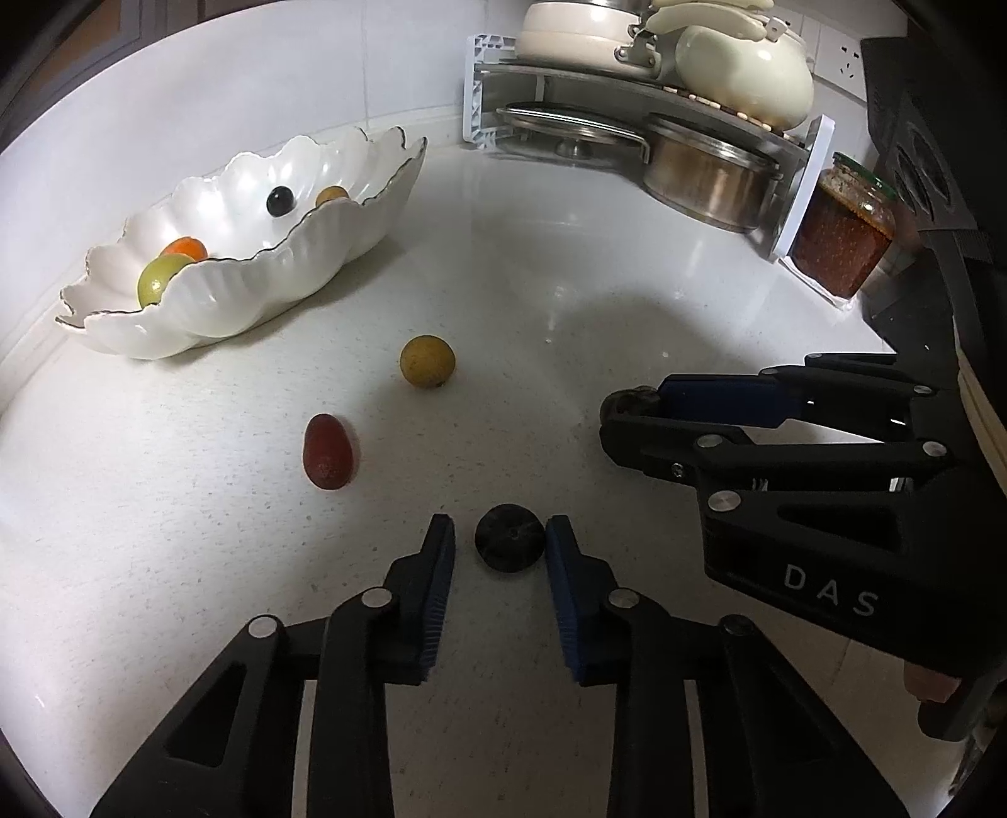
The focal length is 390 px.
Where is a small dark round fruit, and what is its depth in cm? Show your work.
Position in the image: (510, 538)
Edges: (485, 514), (535, 564)
Size in the image = sqrt((535 - 485)**2 + (564 - 514)**2) = 71 px
Real size ~ 2.3 cm
Depth = focal length * real size / size in the image = 390 * 2.3 / 71 = 12.6 cm
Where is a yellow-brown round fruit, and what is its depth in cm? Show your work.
Position in the image: (427, 360)
Edges: (399, 362), (455, 362)
Size in the image = 455 - 399 = 56 px
Real size ~ 2.4 cm
Depth = focal length * real size / size in the image = 390 * 2.4 / 56 = 16.7 cm
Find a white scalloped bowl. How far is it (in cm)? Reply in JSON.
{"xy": [208, 296], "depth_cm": 12.5}
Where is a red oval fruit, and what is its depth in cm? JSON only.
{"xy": [326, 452], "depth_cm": 13.1}
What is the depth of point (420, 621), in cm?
7.3
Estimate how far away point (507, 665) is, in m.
0.10
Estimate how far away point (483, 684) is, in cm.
10.0
